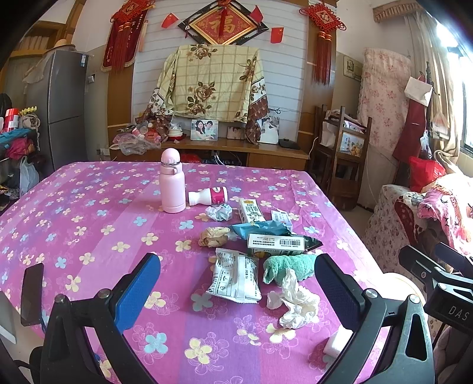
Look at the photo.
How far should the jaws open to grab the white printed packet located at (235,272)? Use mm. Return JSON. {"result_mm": 72}
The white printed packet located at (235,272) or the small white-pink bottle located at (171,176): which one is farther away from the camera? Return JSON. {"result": "small white-pink bottle"}
